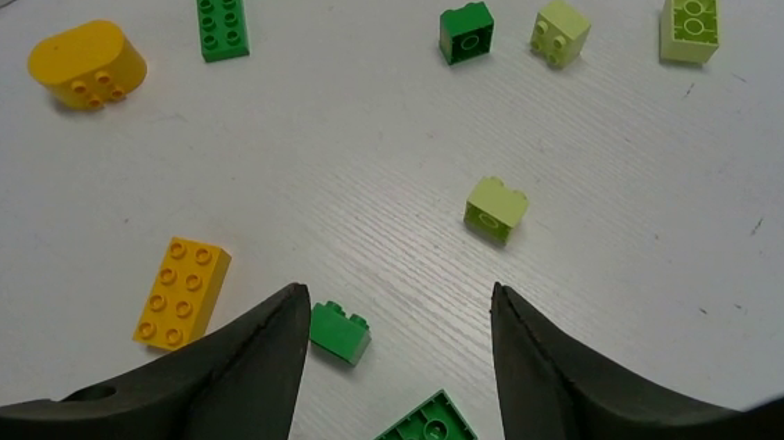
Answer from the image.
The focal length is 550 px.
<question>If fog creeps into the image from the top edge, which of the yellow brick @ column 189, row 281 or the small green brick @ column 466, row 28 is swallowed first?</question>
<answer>the small green brick</answer>
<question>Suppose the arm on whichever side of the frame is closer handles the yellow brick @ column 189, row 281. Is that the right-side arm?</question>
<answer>no</answer>
